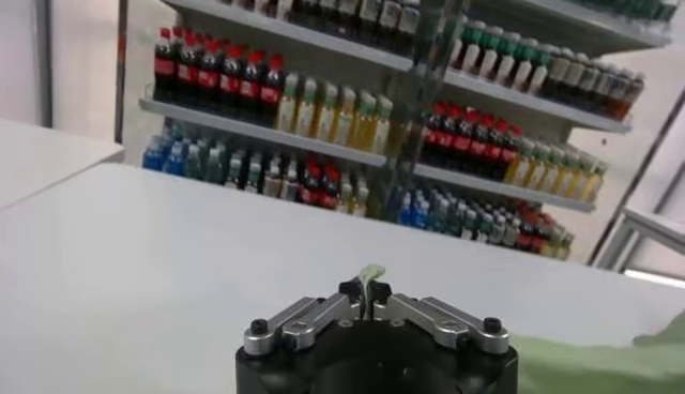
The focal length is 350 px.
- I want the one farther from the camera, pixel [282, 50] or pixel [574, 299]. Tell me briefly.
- Probably pixel [282, 50].
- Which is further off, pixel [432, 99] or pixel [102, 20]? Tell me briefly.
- Pixel [102, 20] is deeper.
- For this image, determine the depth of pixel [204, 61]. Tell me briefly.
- Approximately 1.141 meters.
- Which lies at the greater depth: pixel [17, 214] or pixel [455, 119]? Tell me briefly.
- Pixel [455, 119] is farther.
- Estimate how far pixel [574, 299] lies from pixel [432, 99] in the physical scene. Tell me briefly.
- roughly 0.842 meters
